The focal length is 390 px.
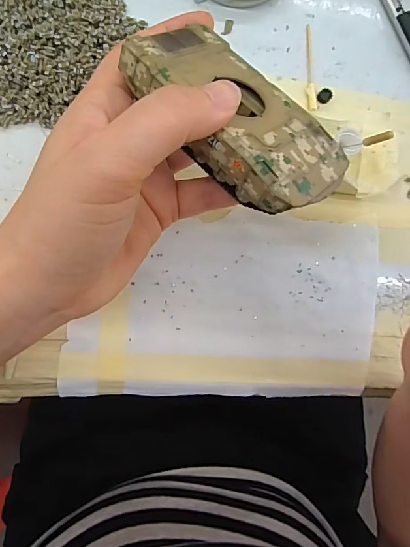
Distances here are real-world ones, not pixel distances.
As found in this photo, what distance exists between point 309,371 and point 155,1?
0.25m

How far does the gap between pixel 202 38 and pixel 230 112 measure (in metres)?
0.06

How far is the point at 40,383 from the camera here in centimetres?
22.1

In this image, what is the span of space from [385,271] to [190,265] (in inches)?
5.03

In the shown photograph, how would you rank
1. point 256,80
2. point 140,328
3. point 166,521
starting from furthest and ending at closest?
1. point 166,521
2. point 140,328
3. point 256,80

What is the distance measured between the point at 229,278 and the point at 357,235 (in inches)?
3.49

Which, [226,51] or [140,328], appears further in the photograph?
[140,328]

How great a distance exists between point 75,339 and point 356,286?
17.5 centimetres

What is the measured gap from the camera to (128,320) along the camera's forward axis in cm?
22.7

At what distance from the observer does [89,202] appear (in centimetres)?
12.1

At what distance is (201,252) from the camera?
0.24 m

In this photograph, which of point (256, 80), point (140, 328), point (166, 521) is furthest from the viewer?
point (166, 521)

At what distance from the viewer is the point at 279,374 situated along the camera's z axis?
24.5 centimetres

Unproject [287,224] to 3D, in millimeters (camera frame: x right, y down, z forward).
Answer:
(52, -32, 245)

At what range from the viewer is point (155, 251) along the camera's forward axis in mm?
231

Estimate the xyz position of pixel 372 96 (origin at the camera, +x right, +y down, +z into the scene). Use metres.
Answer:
(0.114, -0.121, 0.258)

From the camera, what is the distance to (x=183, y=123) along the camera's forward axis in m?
0.12

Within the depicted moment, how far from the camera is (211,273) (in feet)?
0.78

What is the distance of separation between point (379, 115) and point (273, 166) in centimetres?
16.5

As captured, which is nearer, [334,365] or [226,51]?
[226,51]

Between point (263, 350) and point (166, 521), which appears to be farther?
point (166, 521)

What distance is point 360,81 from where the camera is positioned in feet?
0.84

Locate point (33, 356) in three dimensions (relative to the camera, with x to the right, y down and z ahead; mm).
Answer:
(-94, 45, 215)
